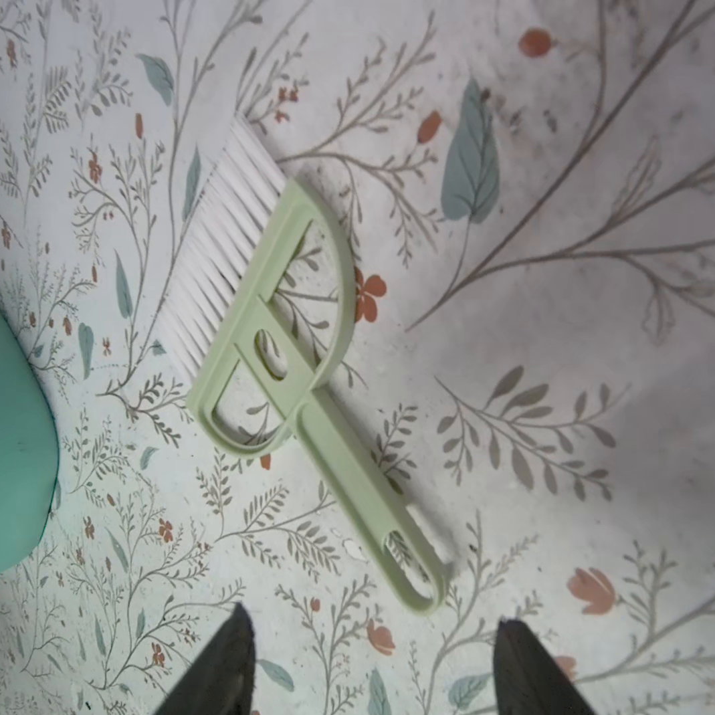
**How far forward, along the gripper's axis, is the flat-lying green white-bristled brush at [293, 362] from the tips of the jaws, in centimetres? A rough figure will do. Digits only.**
9

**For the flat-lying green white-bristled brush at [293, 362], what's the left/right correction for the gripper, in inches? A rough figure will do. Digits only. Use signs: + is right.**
-1

